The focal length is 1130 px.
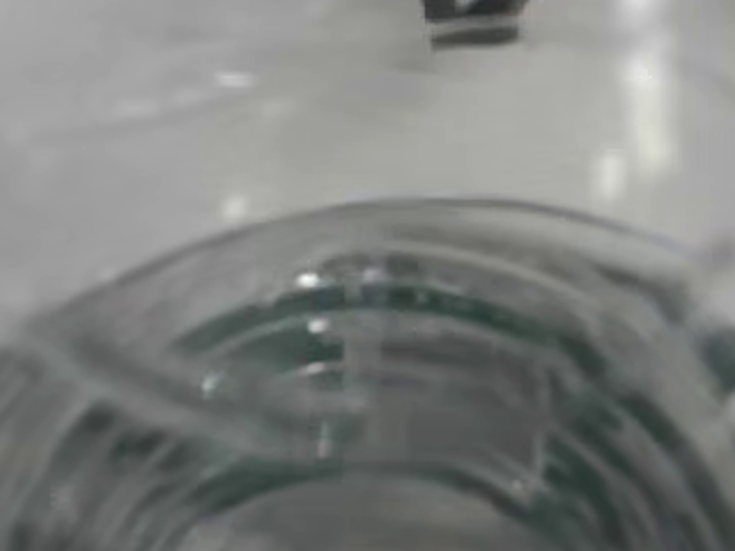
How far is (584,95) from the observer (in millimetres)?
283

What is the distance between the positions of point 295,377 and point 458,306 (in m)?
0.04

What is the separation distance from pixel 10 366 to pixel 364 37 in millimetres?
143

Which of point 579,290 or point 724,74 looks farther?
point 724,74

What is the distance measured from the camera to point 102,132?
26.7 centimetres

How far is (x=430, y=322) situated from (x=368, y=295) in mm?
14

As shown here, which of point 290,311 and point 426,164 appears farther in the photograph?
point 426,164

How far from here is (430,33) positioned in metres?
0.30

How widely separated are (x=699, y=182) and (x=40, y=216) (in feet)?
0.47

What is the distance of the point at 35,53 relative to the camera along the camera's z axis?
0.963ft

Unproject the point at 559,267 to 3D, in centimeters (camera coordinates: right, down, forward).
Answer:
(3.8, -0.2, 22.6)

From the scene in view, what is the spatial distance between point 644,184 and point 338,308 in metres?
0.08

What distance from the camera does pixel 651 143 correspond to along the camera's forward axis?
266 mm

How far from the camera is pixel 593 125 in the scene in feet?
0.89

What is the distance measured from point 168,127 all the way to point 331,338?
90mm

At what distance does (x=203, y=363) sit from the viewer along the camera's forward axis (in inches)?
7.80

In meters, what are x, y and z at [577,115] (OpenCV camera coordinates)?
(0.051, -0.039, 0.275)

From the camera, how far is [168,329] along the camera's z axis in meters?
0.21

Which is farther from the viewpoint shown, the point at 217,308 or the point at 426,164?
the point at 426,164

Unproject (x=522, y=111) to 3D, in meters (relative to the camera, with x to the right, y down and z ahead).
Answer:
(0.038, -0.040, 0.277)

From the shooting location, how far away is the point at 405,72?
290mm
